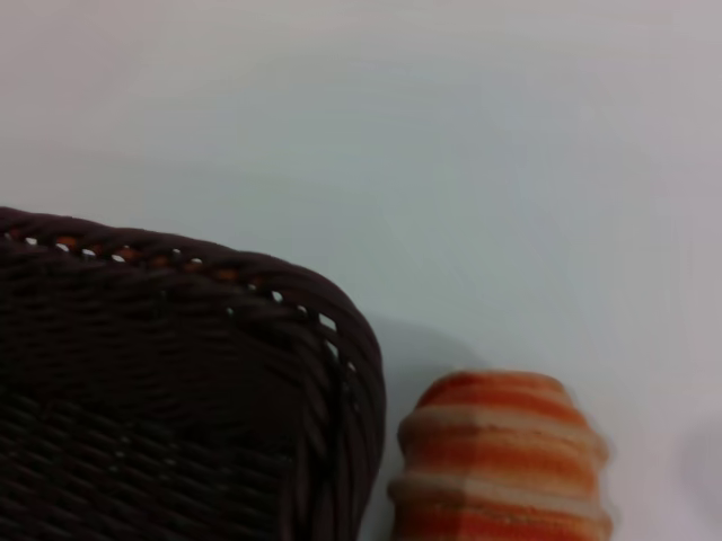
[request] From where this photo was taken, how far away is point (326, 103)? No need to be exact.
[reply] 34 centimeters
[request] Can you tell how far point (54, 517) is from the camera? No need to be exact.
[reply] 25 centimeters
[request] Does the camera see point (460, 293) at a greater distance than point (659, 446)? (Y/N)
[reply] Y
